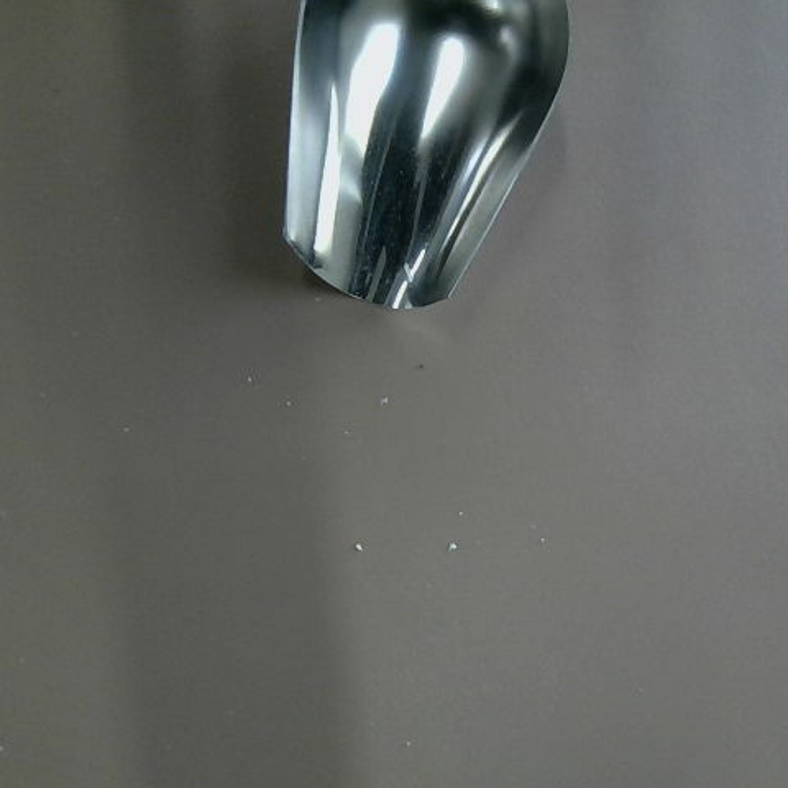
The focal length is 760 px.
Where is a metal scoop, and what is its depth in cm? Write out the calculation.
Pixel: (417, 148)
Opposite edges: (288, 148), (527, 156)
Size in pixels = √((527 - 288)² + (156 - 148)²) = 239 px
Physical size ≈ 8.8 cm
Depth = focal length × physical size / size in pixels = 760 × 8.8 / 239 = 28.0 cm
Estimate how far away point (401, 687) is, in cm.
32.3
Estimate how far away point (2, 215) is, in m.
0.304
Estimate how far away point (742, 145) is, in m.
0.317
